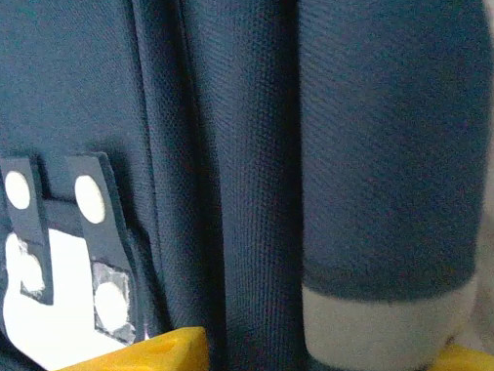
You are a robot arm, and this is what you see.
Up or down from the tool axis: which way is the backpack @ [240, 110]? You'd move up.
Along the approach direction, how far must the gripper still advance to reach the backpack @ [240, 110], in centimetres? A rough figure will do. Approx. 1 centimetre.
